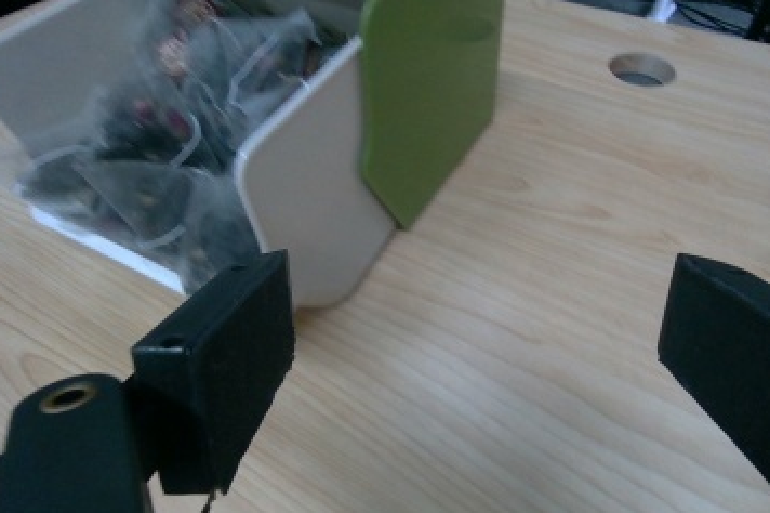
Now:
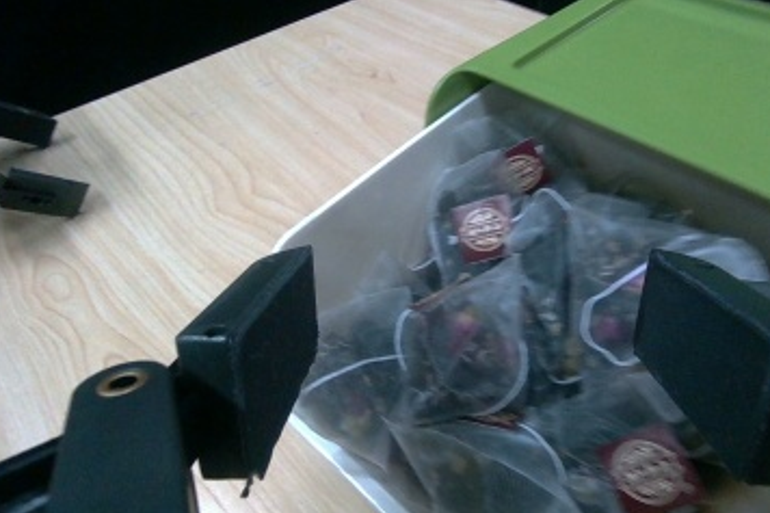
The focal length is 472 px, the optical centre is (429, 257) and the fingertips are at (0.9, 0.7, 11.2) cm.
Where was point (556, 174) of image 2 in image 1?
[229, 12]
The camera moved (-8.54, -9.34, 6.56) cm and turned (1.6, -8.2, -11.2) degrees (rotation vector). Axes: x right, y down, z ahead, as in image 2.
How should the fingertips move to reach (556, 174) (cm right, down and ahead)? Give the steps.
Match in image 1: (229, 12)
Lens distortion: small
Without the rotation = (229, 12) rotated by (-1.6, 8.2, 11.2) degrees = (353, 12)
Shift in x = 353 - 556 = -203 px
Pixels from centre = 353 - 429 = -76 px
Depth = (focal length · move right - pixels from centre · move ahead) / shift = (472 · (-8.54) - (-76) · 6.56) / (-203) = (-4030.88 - (-498.56)) / (-203) = -3532.32 / (-203) = 17.4 cm
Right of the camera = (x - centre x) · depth / focal length = (556 - 429) · 17.4 / 472 = 4.7 cm
Down from the camera = (y - centre y) · depth / focal length = (174 - 257) · 17.4 / 472 = -3.1 cm
From the fingertips = (right, down, depth) - fingertips = (4.7, -3.1, 17.4) - (0.9, 0.7, 11.2) = (3.8, -3.8, 6.2) cm
Between the fingers? no
